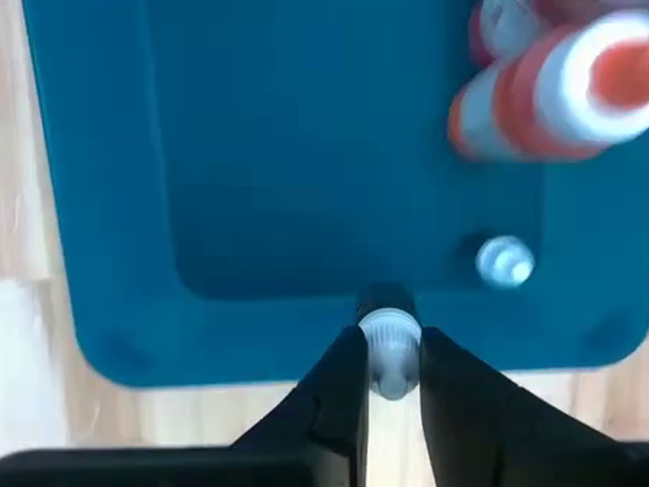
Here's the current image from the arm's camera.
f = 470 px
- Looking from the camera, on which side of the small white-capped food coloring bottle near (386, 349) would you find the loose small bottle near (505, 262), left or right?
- right
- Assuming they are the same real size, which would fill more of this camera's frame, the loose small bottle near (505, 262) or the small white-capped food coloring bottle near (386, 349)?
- the small white-capped food coloring bottle
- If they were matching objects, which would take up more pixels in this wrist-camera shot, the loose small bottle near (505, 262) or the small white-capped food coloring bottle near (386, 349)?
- the small white-capped food coloring bottle
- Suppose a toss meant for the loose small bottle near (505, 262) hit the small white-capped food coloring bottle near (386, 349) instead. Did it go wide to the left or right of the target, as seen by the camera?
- left
